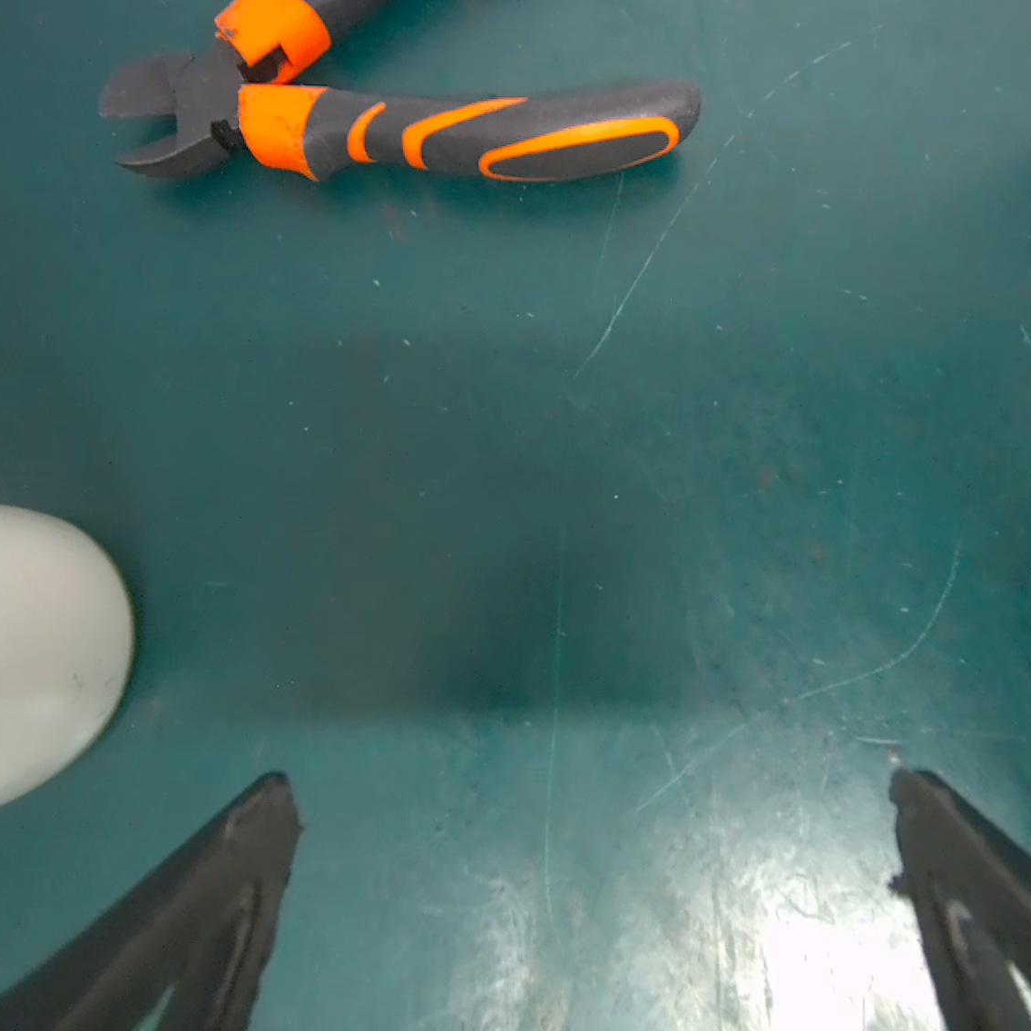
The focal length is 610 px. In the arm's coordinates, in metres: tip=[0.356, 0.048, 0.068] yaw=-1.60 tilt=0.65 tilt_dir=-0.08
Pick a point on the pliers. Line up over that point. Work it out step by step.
Pliers: at (305, 129)
Going straight down, the gripper lands at: (580, 734)
Gap right in the image ~ -0.070 m
Gap up in the image ~ 0.141 m
Image right, in the arm's axes = (cos(yaw), sin(yaw)) = (cos(-1.60), sin(-1.60)) = (-0.029, -1.000)
Image up, in the arm's axes = (-sin(yaw), cos(yaw)) = (1.000, -0.029)
Move = gap right * image right + gap up * image up = -0.070 * (-0.029, -1.000) + 0.141 * (1.000, -0.029) = (0.143, 0.066) m
Goal = tip + move = (0.356, 0.048) + (0.143, 0.066) = (0.499, 0.114) m
Distance to move = sqrt(0.143**2 + 0.066**2) = 0.157 m
Lined up already (within 0.02 m)? 0.157 >= 0.02, so no
